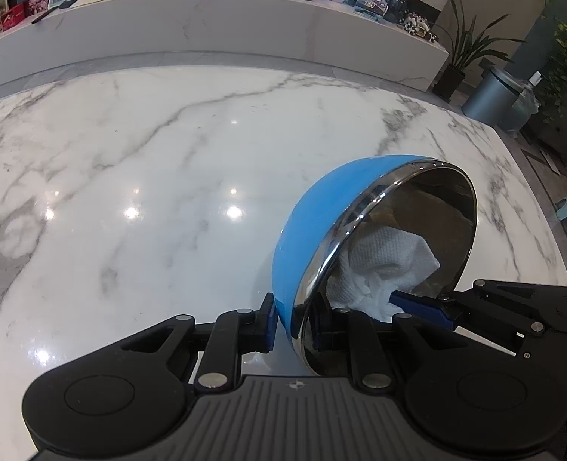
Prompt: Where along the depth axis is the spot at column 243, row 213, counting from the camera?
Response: 211 millimeters.

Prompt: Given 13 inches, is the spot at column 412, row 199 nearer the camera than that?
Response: Yes.

